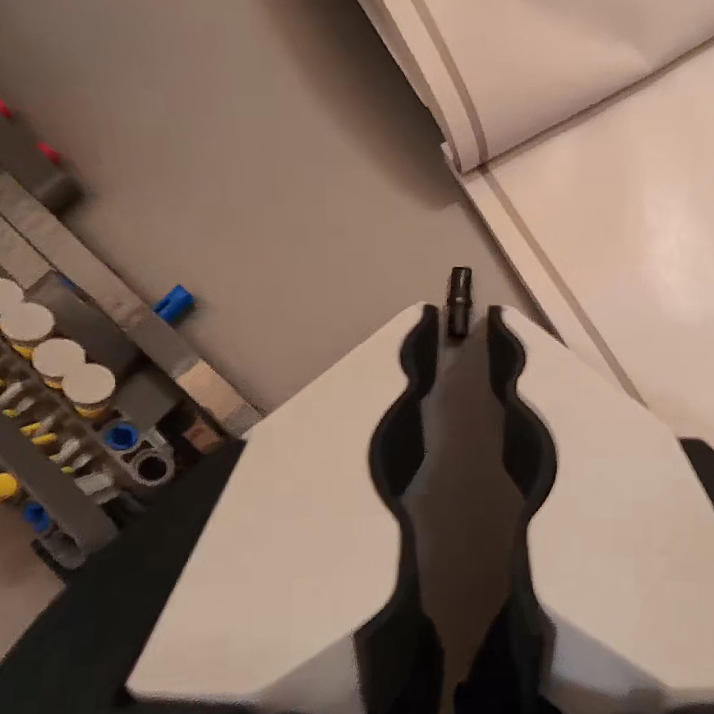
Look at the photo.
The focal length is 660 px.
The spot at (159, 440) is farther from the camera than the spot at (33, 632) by 6.8 centimetres.
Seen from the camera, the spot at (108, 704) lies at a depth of 6.6 centimetres.
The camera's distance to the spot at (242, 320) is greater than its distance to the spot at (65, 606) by 8.5 centimetres.
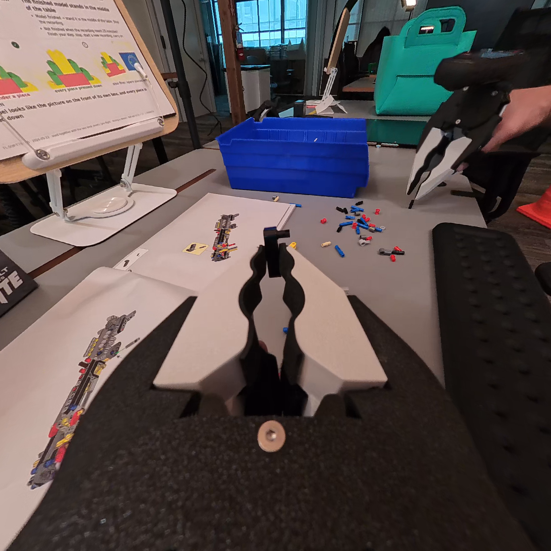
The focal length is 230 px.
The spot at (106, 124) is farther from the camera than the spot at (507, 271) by 7.1 centimetres.
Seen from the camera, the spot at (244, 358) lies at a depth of 7.1 centimetres.
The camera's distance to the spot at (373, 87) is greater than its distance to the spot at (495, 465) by 199.7 centimetres.
